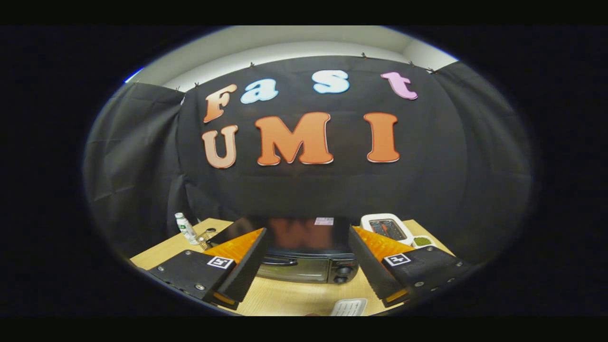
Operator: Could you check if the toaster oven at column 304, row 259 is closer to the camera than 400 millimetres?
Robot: Yes
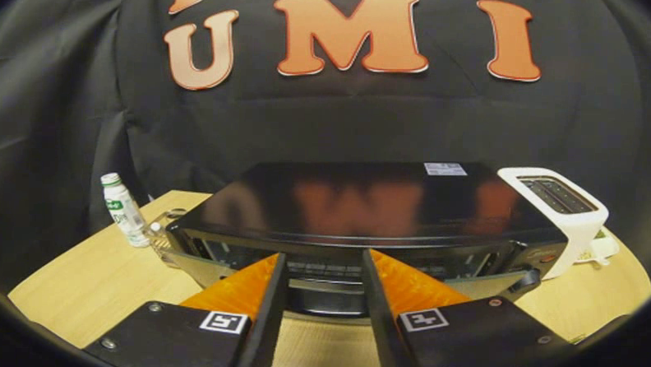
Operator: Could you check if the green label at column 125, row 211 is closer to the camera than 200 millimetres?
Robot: No
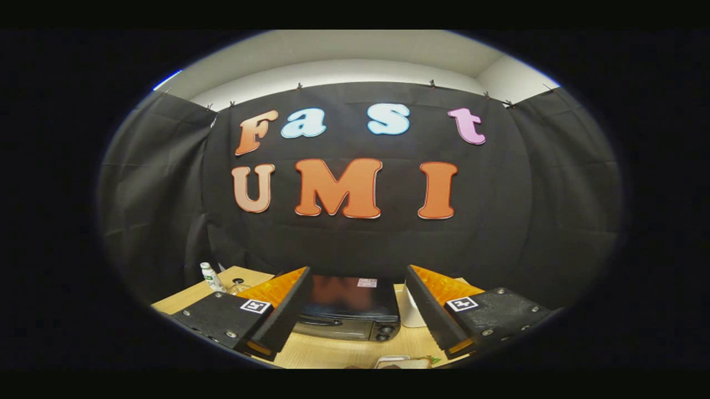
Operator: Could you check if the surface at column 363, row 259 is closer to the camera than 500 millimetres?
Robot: No
